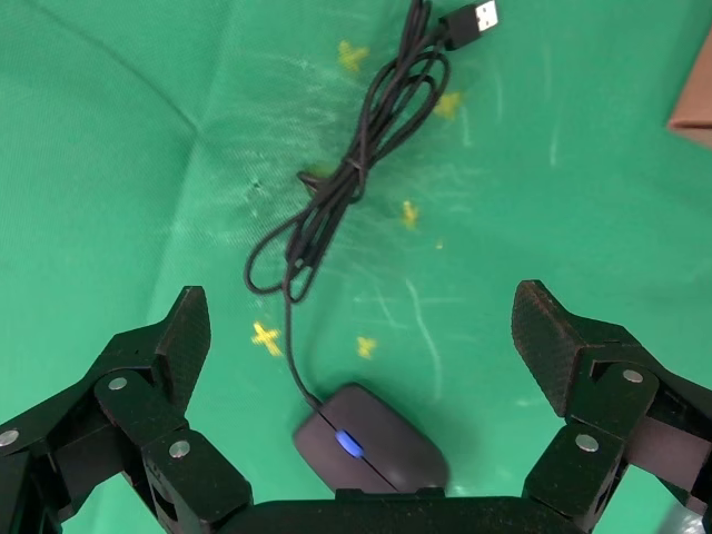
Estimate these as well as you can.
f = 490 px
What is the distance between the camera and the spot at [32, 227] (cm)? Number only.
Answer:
21.4
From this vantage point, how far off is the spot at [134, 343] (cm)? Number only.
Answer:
11.2
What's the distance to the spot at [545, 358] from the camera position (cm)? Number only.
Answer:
13.2
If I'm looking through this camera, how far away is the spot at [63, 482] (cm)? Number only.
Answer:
8.9
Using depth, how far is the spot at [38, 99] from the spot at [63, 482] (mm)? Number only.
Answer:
178
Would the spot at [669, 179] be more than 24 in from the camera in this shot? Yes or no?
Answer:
No
